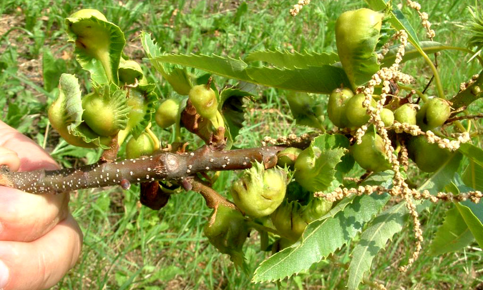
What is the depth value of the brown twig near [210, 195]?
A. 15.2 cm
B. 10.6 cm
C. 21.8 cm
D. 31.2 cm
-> D. 31.2 cm
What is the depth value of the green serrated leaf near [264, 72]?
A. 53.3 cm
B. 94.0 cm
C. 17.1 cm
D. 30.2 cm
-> D. 30.2 cm
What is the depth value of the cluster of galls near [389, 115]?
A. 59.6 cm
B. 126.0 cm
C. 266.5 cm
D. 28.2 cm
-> D. 28.2 cm
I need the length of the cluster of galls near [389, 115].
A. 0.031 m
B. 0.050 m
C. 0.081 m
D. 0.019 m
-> B. 0.050 m
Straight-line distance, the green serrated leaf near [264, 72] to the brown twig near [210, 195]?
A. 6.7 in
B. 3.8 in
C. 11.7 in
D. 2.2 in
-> D. 2.2 in
